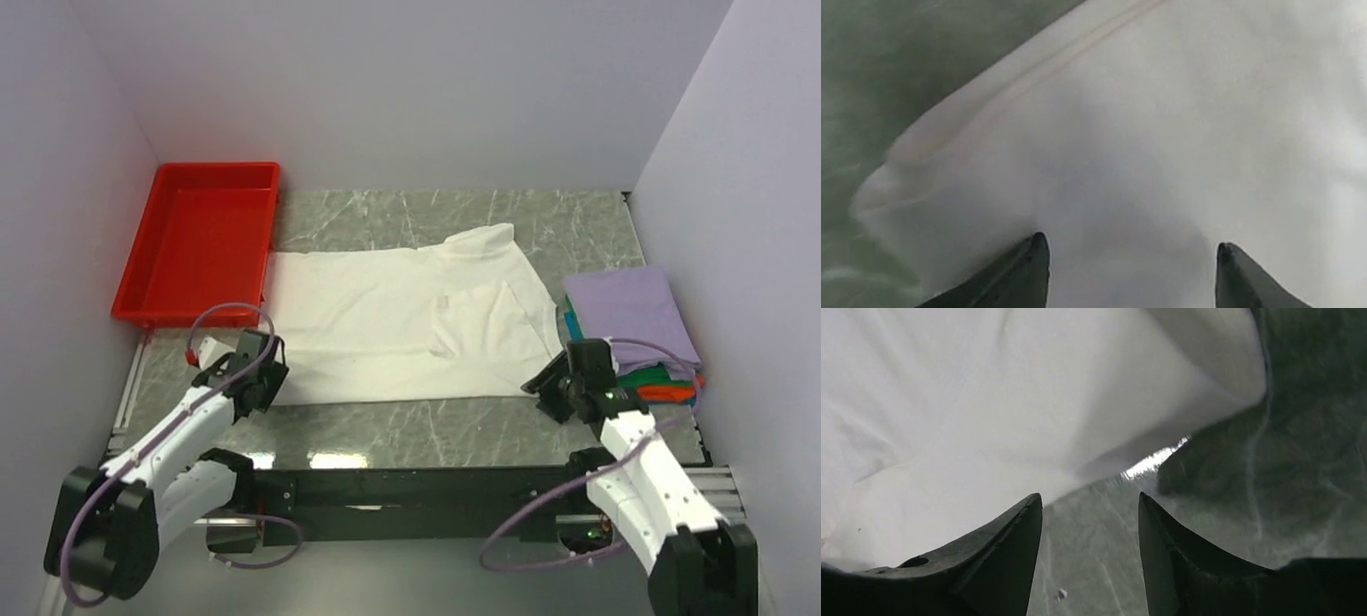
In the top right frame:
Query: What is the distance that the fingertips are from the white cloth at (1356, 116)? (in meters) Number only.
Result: 0.079
